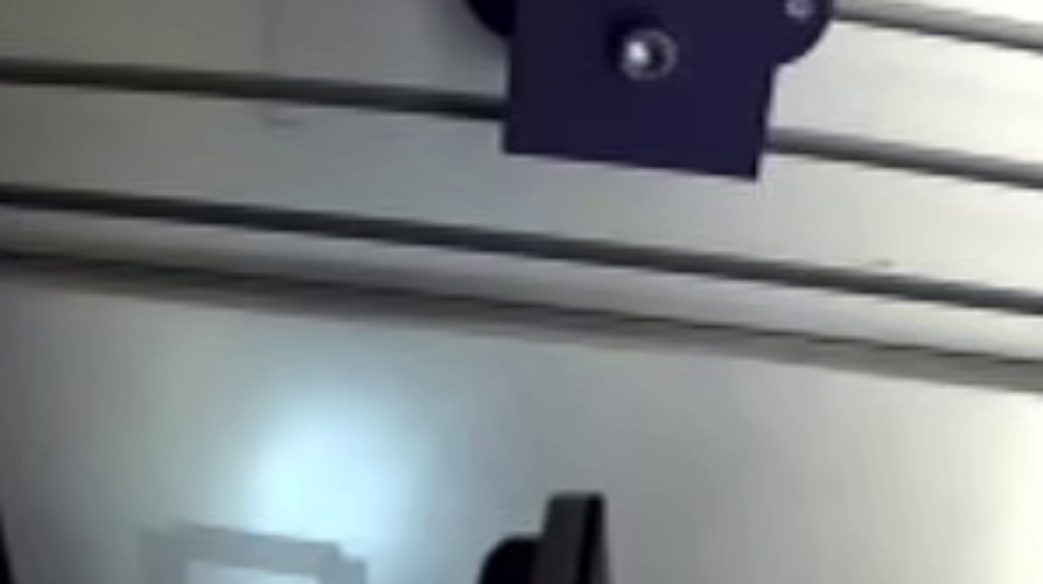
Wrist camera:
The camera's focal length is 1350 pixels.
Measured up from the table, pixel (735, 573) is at 0 mm.
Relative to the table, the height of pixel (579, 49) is 68 mm.
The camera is 430 mm above the table.
